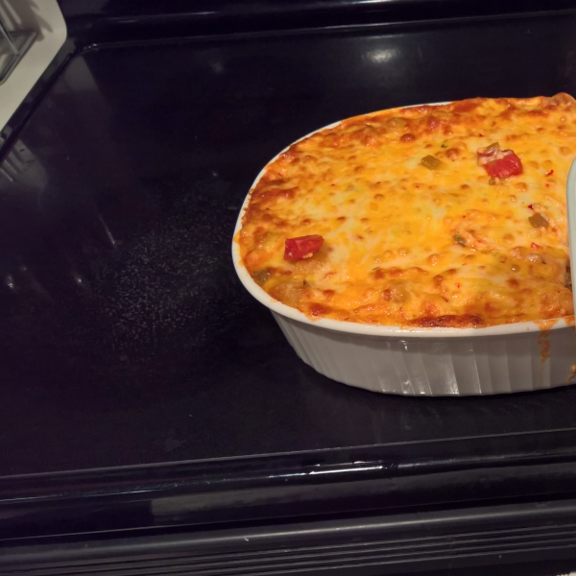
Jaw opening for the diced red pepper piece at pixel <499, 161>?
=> 1.5 cm.
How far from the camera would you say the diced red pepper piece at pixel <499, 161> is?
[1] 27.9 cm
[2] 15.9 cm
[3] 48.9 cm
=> [3]
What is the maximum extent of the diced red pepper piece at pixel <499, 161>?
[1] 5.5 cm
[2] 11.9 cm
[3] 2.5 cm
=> [3]
